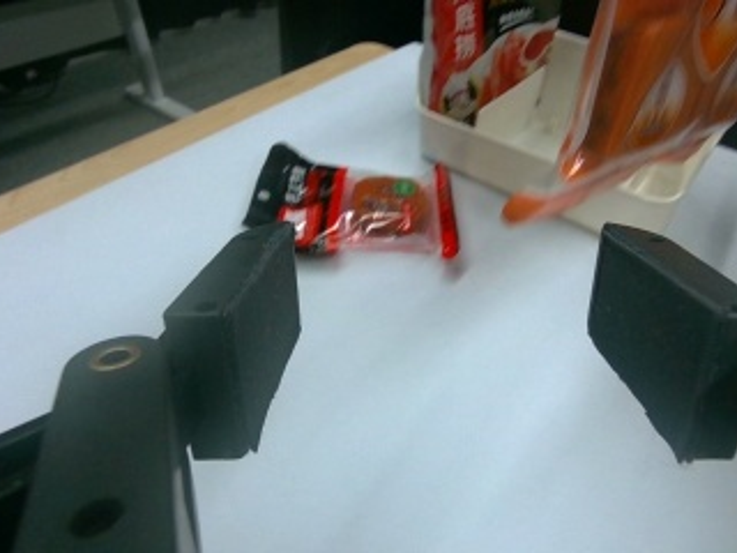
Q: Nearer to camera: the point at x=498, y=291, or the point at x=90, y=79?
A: The point at x=498, y=291
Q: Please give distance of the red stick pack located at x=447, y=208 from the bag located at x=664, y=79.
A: 19.0 centimeters
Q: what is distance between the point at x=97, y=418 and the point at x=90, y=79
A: 228.4 centimeters
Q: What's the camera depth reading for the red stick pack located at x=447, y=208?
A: 37.2 centimeters
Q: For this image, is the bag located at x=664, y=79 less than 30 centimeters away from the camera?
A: Yes
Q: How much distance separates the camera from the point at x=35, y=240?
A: 36.7 centimeters
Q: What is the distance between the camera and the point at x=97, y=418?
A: 6.3 centimeters
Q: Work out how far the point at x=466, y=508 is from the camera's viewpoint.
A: 23.8 centimeters
